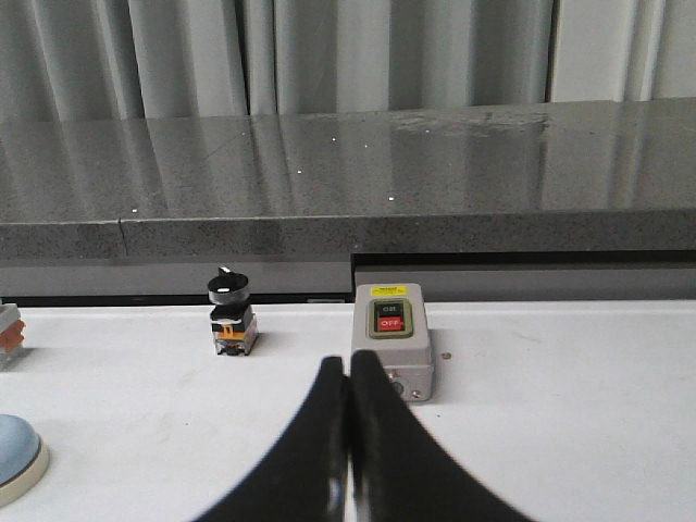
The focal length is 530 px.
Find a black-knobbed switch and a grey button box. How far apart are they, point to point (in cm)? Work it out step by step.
Black-knobbed switch: at (230, 313), depth ≈ 44.8 cm
Grey button box: at (392, 339), depth ≈ 38.8 cm
Offset across the image ≈ 13.1 cm
Depth offset = 44.8 - 38.8 = 6.0 cm
Straight-line distance = √(offset across the image² + depth offset²) = √(13.1² + 6.0²) = 14.4 cm
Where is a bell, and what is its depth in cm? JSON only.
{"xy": [16, 457], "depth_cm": 33.6}
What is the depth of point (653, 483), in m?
0.320
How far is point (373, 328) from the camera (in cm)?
39.9
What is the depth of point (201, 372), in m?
0.447
